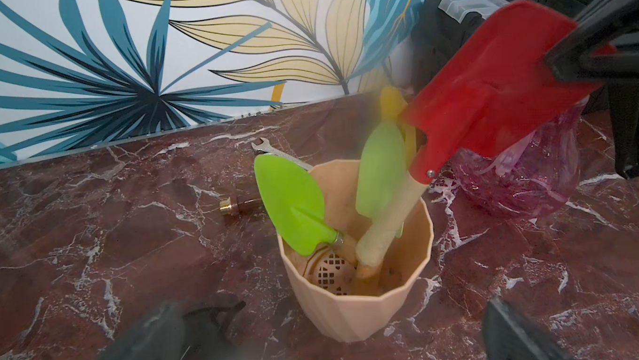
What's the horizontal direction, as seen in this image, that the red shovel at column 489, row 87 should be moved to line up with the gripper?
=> left
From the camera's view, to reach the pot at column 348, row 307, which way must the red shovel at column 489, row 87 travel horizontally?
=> left
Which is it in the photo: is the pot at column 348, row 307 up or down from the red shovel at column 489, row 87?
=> down
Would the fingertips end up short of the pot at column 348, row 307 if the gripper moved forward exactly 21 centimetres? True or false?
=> false
